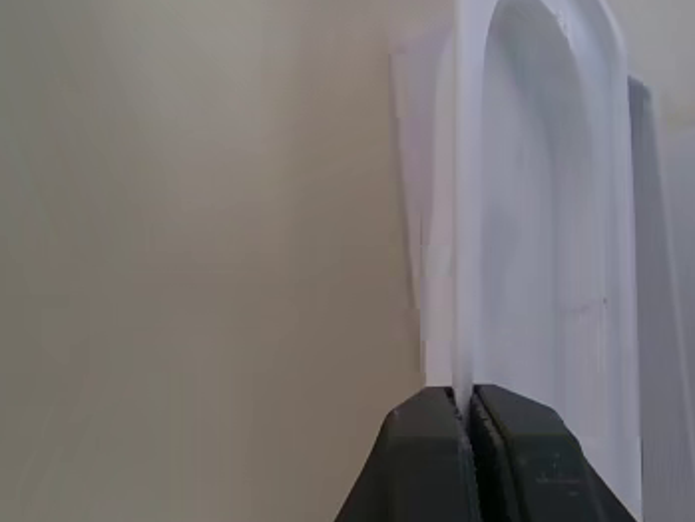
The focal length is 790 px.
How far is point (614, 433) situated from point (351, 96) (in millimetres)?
94

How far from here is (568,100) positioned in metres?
0.180

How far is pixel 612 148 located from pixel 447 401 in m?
0.122

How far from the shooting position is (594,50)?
19.1 centimetres

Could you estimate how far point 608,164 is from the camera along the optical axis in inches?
7.33

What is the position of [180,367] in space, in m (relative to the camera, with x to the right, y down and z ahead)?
(-0.029, 0.019, 0.137)

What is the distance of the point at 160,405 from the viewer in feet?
0.435

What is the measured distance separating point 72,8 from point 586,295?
115 mm

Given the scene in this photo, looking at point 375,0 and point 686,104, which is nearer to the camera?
point 375,0

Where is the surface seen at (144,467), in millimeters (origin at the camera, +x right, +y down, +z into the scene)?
(-33, 34, 128)

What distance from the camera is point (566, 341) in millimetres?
168

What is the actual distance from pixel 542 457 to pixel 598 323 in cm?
10.5

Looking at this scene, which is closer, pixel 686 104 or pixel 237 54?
pixel 237 54

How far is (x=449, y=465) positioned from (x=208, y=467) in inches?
2.98

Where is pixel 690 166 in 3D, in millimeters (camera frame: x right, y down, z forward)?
(121, -33, 276)

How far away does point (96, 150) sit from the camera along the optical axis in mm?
135

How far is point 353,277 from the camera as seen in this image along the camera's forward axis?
0.553 ft

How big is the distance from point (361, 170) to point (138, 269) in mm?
60

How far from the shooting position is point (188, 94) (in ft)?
0.490

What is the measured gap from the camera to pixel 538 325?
0.162 m
